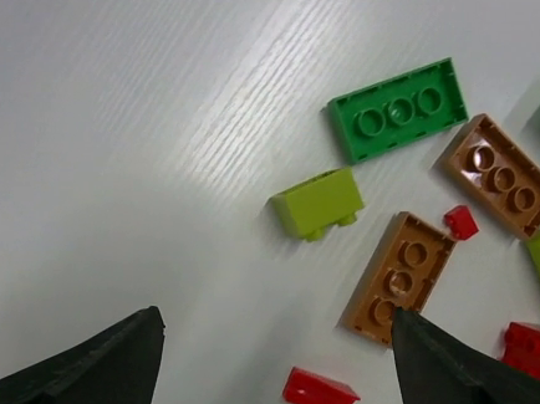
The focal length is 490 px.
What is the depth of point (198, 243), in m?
0.227
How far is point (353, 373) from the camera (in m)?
0.252
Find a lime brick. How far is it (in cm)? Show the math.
Location: (317, 203)
Edge pixels: (307, 180), (331, 228)
Apparent span = sqrt((331 - 307)**2 + (228 - 180)**2) = 54 px
Real span ~ 2.3 cm
Distance = focal length * real span / apparent span = 490 * 2.3 / 54 = 20.9 cm
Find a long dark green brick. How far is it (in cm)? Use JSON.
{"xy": [398, 111], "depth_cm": 23.7}
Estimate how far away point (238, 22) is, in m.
0.220
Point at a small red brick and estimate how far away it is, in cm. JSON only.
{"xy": [320, 393], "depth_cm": 23.8}
